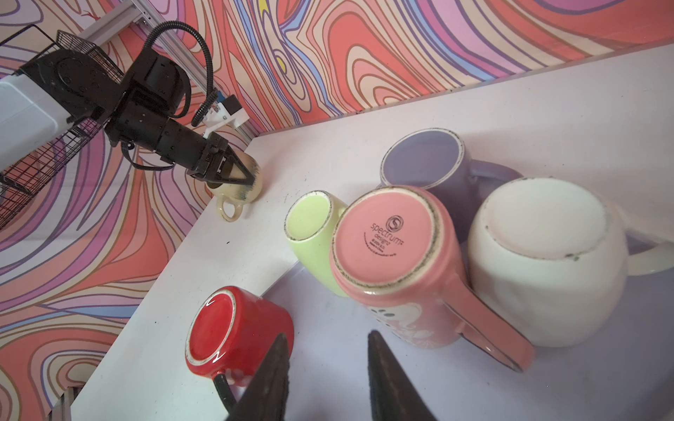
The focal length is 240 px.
Measured at the fingertips, my distance to the cream mug near <237, 195> is 41.0 cm.
Counting only the direction the gripper points, the red mug near <239, 322> is ahead of the jaw tips by 9.8 cm.
The off-center distance of the red mug near <239, 322> from the gripper centerline is 7.9 cm left.
The side-to-side move that centers the gripper on the handle near <485, 329> is 9.7 cm right.
